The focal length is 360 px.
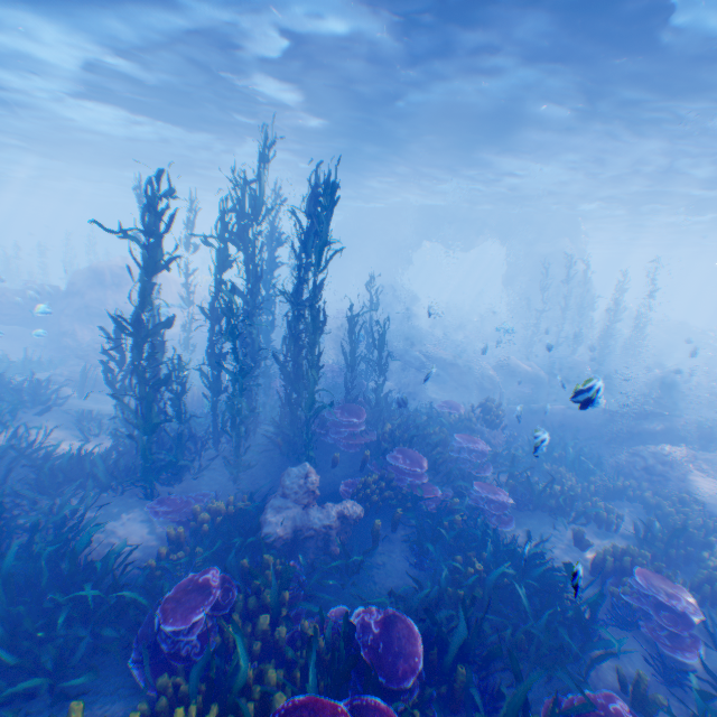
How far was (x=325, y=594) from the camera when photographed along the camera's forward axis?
21.3 ft

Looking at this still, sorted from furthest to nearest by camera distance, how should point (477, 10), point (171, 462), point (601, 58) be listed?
point (601, 58), point (477, 10), point (171, 462)

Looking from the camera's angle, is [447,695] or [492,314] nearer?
[447,695]

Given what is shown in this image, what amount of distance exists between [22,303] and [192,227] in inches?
545

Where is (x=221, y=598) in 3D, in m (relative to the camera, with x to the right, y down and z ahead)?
(-2.18, 3.82, 5.70)

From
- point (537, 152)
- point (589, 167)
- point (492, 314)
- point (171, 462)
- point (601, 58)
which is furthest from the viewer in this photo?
point (492, 314)

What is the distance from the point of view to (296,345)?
9.26m

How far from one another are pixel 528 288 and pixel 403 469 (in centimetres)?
2996

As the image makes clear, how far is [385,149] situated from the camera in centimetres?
1988

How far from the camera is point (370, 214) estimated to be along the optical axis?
3697 centimetres

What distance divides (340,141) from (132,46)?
32.2ft

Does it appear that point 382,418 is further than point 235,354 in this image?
Yes

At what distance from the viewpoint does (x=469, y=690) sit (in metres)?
5.06

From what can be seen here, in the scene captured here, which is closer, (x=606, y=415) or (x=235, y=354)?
(x=235, y=354)

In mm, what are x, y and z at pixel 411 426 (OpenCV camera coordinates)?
(1832, 2334, 12344)

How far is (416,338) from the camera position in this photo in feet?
93.9

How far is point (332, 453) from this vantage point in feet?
31.2

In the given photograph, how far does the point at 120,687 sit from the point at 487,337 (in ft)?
124

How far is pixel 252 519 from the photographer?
8.41 metres

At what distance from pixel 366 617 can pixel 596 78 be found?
16281mm

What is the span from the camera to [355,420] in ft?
33.7

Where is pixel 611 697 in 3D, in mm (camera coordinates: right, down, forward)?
(3251, 4361, 4613)

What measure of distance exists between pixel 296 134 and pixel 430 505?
19099 millimetres
